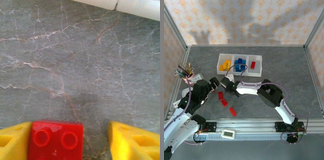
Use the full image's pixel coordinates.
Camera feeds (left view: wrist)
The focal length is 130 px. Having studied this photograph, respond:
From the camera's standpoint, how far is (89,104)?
100 millimetres

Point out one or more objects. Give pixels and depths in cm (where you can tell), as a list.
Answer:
- tray [136,5]
- glossy red brick [55,139]: 7.5 cm

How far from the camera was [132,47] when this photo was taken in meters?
0.11

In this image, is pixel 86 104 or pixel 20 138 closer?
pixel 20 138

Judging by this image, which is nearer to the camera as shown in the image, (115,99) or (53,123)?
(53,123)

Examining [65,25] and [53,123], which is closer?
[53,123]

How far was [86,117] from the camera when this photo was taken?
98 mm

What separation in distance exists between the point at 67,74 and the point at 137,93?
0.06 meters

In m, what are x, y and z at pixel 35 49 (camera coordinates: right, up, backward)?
(-0.039, 0.026, -0.109)

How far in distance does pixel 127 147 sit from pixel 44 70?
78 millimetres

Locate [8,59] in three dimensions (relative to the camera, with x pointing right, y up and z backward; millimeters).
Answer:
(-62, 18, -107)

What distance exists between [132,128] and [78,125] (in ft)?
0.11

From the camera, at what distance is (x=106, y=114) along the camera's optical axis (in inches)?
3.89

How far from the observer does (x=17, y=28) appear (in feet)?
0.37

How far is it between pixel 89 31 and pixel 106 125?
7.9cm

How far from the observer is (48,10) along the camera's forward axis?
4.62 inches

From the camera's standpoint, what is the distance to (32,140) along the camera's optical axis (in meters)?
0.07

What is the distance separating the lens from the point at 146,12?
8.3cm
